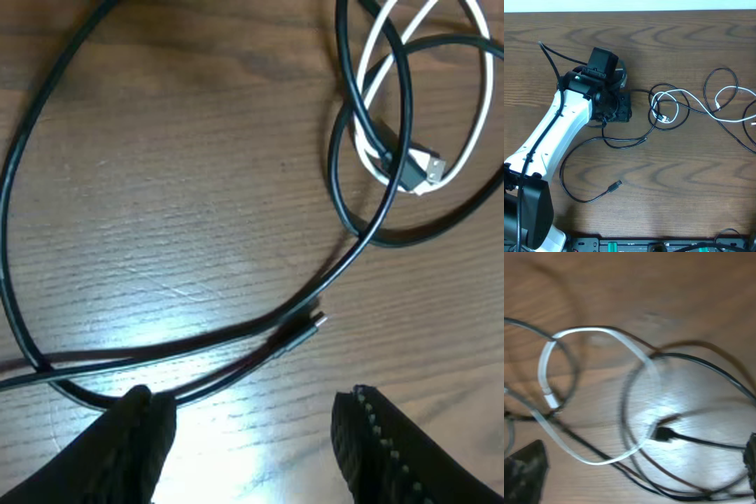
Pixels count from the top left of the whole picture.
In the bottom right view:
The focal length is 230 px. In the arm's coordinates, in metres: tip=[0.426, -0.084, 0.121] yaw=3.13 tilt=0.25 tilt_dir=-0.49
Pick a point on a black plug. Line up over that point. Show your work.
Black plug: pixel (663, 434)
Where the gripper would land: (672, 371)
Error right in the picture ≈ -0.006 m
Error up in the picture ≈ -0.074 m
Picture right, in the arm's axes = (cos(yaw), sin(yaw)) = (cos(3.13), sin(3.13)) = (-1.000, 0.012)
Picture up, in the arm's axes = (-sin(yaw), cos(yaw)) = (-0.012, -1.000)
Move = error right × picture right + error up × picture up = -0.006 × (-1.000, 0.012) + (-0.074) × (-0.012, -1.000) = (0.007, 0.074) m
Goal = tip + move = (0.426, -0.084) + (0.007, 0.074) = (0.433, -0.010) m
Distance to move = √(0.007² + 0.074²) = 0.074 m
Already lined up (within 0.02 m)? 0.074 ≥ 0.02, so no
